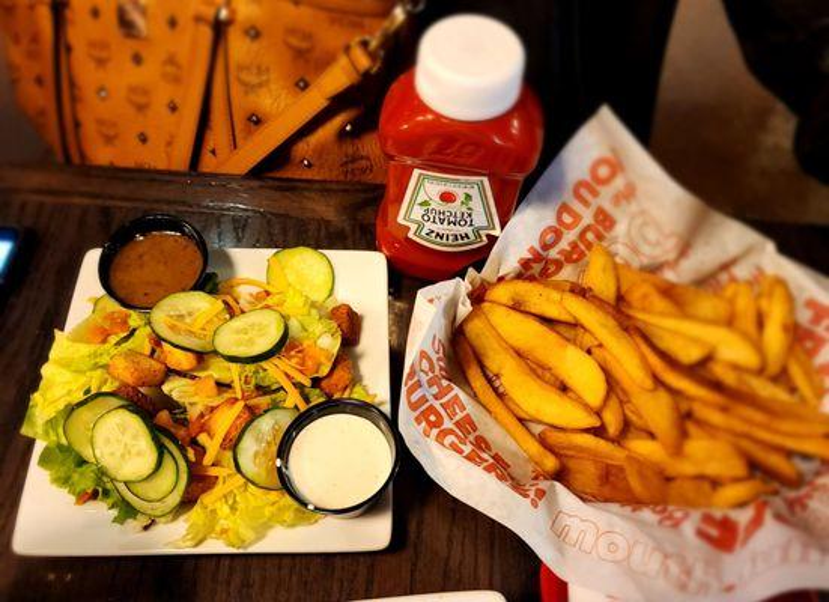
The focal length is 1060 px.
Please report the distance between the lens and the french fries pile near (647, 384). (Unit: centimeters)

Estimated at 55 cm.

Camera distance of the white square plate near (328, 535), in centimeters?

About 68 cm.

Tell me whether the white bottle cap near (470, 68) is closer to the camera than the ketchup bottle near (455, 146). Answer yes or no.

Yes

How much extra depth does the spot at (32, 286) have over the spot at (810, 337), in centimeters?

The spot at (32, 286) sits 27 cm further back.

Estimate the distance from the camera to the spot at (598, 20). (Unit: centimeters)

90 cm, roughly.

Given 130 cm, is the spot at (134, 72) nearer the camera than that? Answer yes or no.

Yes

